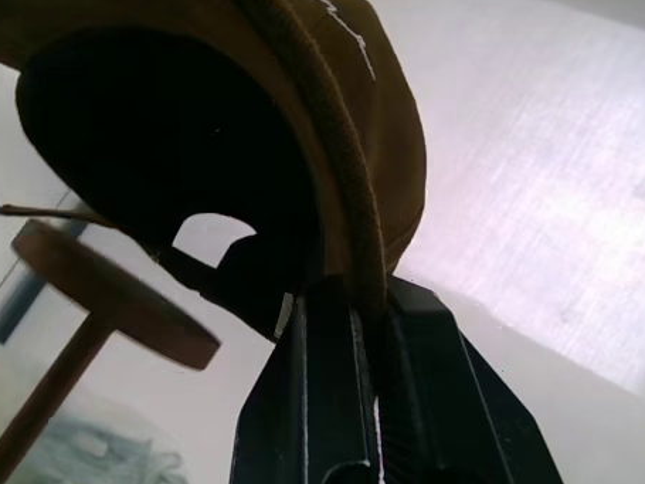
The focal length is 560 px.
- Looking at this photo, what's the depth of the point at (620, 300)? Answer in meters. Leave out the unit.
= 0.594
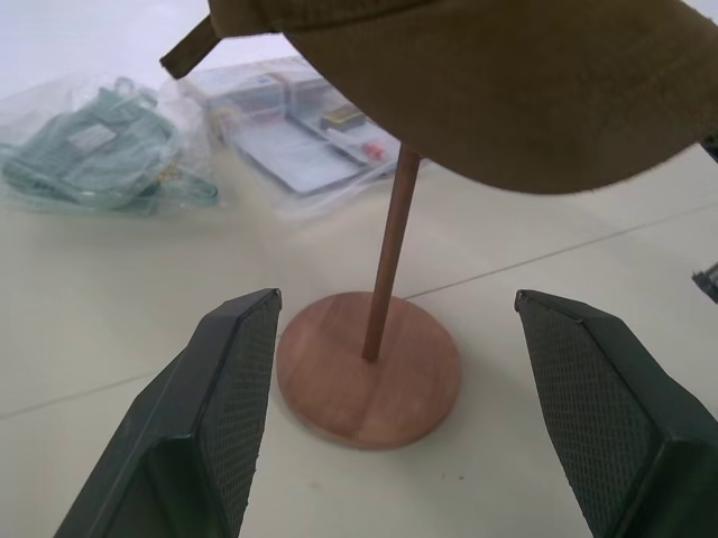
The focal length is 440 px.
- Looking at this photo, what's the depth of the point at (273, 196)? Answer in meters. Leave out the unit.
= 0.485
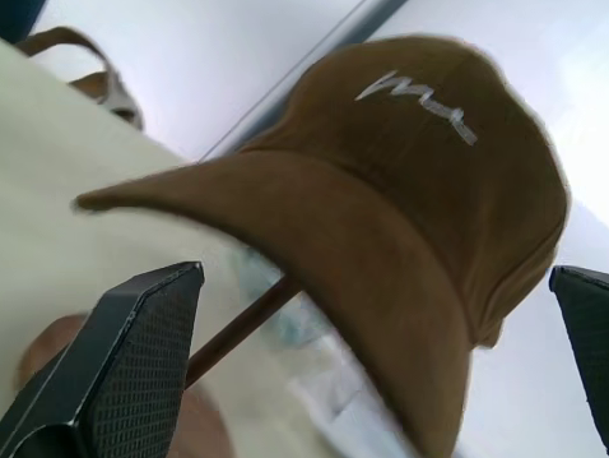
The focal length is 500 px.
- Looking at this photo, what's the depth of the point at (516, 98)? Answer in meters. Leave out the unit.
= 0.209
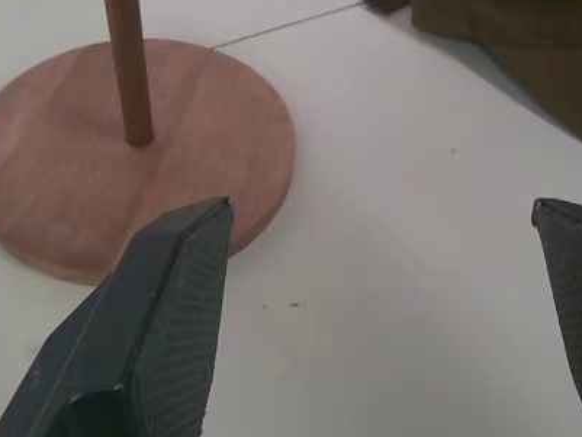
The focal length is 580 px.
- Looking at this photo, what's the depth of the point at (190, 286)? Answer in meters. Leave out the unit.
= 0.079
